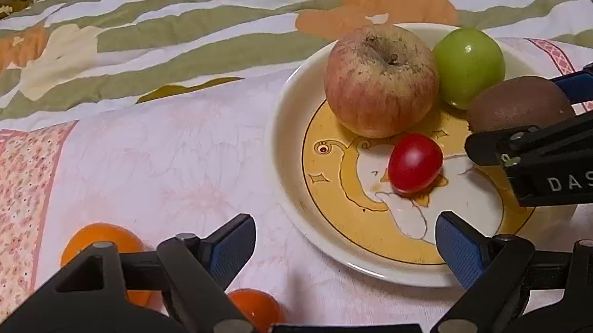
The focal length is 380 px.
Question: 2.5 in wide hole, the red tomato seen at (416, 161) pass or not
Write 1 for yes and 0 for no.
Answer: 1

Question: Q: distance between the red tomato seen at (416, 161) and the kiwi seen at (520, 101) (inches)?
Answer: 2.7 in

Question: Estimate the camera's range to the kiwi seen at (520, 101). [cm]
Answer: 18.8 cm

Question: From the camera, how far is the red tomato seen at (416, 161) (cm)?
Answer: 21.4 cm

